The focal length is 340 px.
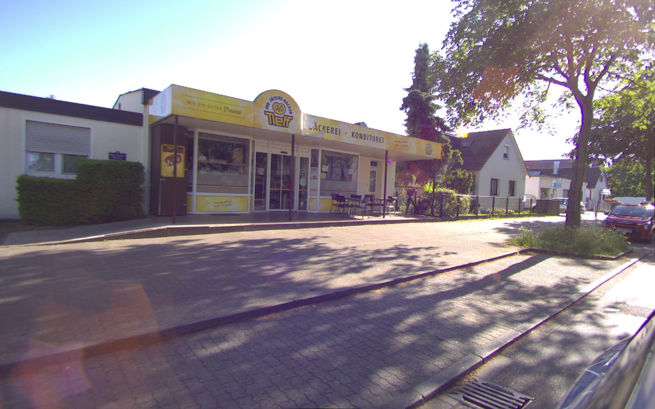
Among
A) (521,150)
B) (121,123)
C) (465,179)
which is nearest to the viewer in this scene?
(121,123)

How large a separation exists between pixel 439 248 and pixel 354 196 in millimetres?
4942

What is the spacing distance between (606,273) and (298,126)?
27.6 ft

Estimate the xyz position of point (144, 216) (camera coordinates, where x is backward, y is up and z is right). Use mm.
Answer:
(-9069, -405, -4772)

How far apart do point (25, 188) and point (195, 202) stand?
402cm

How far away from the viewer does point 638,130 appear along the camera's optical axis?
21323mm

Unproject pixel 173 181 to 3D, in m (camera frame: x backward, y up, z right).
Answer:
(-9.82, 0.54, -4.33)

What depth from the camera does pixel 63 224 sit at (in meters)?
7.93

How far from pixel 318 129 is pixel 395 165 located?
7.77 meters

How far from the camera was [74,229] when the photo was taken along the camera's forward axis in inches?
295

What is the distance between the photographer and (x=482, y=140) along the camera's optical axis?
2646 centimetres

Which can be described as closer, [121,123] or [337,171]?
[121,123]

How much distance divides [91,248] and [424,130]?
1649 centimetres

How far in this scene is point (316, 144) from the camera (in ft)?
44.4

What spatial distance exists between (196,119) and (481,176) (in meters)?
20.7

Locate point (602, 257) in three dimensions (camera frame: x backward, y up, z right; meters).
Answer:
(-8.87, -1.44, 7.31)

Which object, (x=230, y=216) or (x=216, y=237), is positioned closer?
(x=216, y=237)

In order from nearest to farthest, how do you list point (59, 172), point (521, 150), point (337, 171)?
point (59, 172) < point (337, 171) < point (521, 150)

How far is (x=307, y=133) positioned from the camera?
10.9 meters

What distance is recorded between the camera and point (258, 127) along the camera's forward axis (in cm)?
1015

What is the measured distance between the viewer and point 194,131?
406 inches

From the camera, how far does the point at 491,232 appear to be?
11801 millimetres
